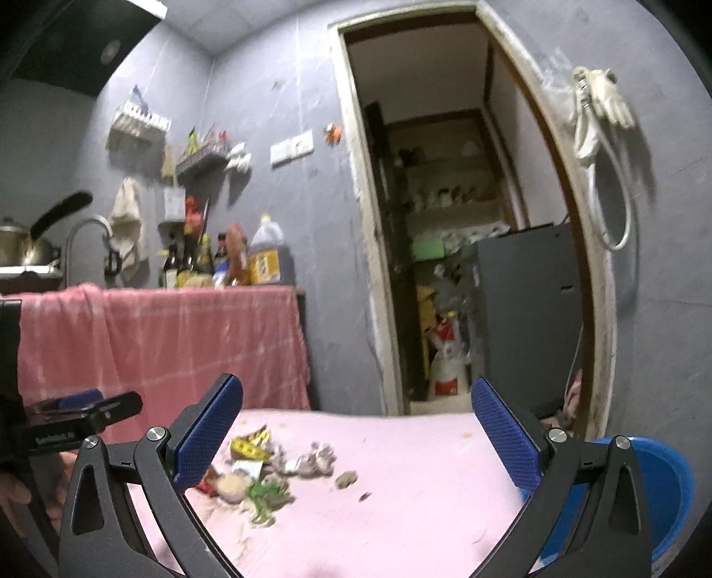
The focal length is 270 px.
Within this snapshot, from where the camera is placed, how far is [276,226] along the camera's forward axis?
826 millimetres

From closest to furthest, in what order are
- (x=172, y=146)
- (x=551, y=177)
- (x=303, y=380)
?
(x=303, y=380), (x=172, y=146), (x=551, y=177)

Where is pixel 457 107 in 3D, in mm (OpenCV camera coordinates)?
(860, -1553, 1737)

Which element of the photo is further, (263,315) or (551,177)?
(551,177)

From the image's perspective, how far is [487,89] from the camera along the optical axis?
4.484 feet

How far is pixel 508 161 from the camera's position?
5.095ft

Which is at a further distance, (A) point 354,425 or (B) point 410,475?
(A) point 354,425

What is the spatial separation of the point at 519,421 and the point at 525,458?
1.4 centimetres

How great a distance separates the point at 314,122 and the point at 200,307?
757 mm

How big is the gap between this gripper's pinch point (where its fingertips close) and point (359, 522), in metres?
0.152

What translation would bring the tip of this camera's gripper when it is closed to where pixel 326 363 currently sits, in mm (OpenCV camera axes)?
(-82, 173, 700)

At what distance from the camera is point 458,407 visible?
1345mm

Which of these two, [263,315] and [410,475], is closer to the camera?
[410,475]

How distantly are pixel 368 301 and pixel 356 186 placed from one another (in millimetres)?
352

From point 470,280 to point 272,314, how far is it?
3.219ft

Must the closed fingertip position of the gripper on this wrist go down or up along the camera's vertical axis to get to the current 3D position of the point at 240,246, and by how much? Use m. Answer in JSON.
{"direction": "up", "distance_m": 0.190}

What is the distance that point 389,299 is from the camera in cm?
80.6

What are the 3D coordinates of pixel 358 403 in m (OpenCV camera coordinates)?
(0.018, 0.333, 0.803)

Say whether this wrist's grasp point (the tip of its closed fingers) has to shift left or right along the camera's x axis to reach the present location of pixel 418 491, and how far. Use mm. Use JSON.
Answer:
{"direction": "right", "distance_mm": 58}

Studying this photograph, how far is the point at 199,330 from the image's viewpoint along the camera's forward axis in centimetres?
43.8

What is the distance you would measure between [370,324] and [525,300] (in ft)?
2.209

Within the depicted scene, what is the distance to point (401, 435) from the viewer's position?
0.323m

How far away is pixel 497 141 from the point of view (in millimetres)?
1601

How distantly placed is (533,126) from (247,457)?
5.529ft

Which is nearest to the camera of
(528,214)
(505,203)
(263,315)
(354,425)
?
(354,425)

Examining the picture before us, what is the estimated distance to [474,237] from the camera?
1.817 m

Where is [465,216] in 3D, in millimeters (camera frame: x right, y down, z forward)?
(840, -596, 1863)
